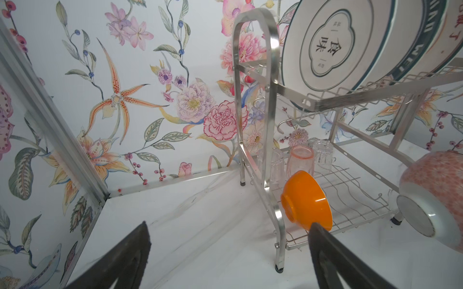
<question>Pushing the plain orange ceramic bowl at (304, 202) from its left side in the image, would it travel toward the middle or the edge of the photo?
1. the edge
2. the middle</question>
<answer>1</answer>
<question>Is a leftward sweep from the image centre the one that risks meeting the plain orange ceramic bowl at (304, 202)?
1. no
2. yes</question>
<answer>1</answer>
